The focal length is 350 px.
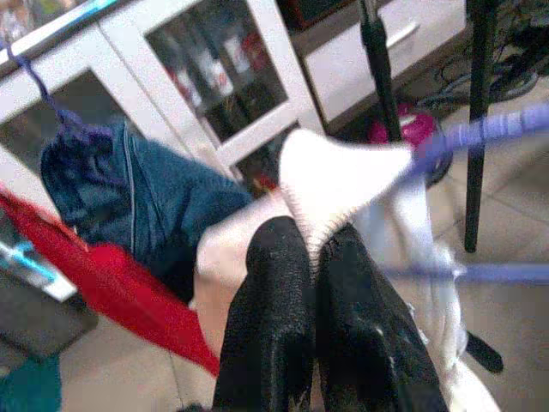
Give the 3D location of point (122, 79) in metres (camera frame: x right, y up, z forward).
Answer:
(-0.328, 0.282, 0.729)

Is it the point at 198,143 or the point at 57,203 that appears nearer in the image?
the point at 57,203

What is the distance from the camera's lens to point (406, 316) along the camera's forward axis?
2.57 inches

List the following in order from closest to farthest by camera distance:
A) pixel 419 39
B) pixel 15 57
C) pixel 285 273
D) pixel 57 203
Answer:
1. pixel 285 273
2. pixel 15 57
3. pixel 57 203
4. pixel 419 39

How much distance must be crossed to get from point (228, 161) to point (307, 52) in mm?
351

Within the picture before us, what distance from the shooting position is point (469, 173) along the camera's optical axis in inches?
30.20

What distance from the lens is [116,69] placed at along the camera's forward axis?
28.08 inches

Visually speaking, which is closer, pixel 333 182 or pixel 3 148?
pixel 333 182

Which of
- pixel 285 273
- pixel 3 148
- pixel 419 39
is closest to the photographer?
pixel 285 273

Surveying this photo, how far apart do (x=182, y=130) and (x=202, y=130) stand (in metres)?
0.049

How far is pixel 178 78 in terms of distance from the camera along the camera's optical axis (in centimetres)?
80.6

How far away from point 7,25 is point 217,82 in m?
0.525

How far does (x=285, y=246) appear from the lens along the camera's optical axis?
0.071 m

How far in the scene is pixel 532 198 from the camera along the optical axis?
999 mm

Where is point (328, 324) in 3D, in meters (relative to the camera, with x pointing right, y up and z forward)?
(0.010, -0.021, 0.064)

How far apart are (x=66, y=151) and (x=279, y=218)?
416mm

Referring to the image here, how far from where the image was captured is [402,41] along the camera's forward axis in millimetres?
966

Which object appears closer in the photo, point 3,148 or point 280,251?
point 280,251

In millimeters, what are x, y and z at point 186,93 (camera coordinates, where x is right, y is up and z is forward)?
(-217, 286, 829)

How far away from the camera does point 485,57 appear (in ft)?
1.891

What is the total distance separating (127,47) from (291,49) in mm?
383

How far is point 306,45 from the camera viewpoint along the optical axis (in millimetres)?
878

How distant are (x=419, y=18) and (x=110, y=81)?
822 mm
